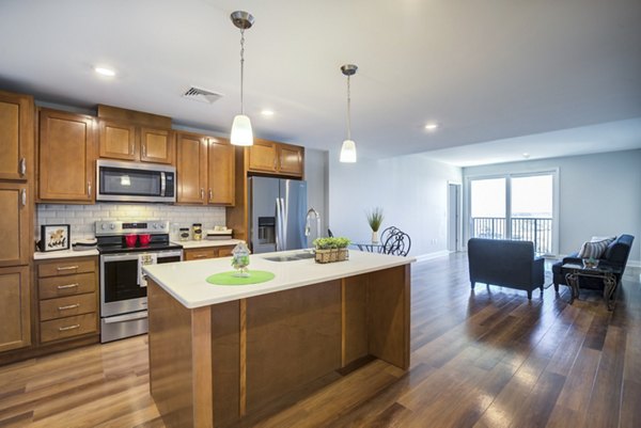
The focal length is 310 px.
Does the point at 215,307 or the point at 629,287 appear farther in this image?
the point at 629,287

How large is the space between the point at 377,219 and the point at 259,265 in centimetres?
425

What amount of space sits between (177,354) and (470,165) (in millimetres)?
8966

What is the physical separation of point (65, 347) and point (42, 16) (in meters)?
2.68

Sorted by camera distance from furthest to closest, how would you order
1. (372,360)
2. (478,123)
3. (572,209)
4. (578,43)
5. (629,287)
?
1. (572,209)
2. (629,287)
3. (478,123)
4. (372,360)
5. (578,43)

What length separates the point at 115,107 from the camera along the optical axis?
3250 mm

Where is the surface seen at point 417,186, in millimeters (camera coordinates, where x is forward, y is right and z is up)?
(7656, 2379, 683)

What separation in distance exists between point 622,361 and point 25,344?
497cm

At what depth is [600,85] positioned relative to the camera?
2689mm

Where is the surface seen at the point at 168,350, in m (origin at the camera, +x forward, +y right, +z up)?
(1.80, -0.88, -0.79)

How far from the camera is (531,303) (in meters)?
4.09

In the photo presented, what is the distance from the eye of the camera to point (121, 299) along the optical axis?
10.0 ft

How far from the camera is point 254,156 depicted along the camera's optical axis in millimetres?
4043

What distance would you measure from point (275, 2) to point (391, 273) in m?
2.00

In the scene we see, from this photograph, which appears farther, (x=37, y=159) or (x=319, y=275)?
(x=37, y=159)

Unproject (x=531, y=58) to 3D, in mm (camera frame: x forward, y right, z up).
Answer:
(2227, 1510, 1116)

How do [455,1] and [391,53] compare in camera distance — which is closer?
[455,1]

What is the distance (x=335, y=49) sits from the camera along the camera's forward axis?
6.96ft

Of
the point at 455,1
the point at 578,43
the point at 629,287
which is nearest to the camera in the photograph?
the point at 455,1

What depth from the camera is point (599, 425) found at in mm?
1815

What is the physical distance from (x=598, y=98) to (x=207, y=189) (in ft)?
13.9

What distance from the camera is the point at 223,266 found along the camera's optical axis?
7.16 ft

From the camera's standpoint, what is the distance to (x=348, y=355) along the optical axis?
2.52 m
